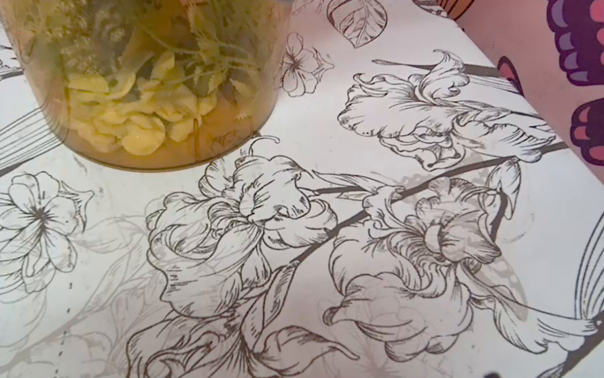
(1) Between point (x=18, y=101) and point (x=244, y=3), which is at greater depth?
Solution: point (x=18, y=101)
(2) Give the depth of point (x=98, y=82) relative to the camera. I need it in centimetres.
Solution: ~19.6 cm
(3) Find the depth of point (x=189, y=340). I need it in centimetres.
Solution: ~18.8 cm
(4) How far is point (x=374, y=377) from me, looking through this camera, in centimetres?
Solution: ~19.1 cm
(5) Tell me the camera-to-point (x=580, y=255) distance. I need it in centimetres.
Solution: ~24.2 cm
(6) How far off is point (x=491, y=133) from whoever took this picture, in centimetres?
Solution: ~28.8 cm
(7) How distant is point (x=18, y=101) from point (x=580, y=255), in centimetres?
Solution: ~31.3 cm
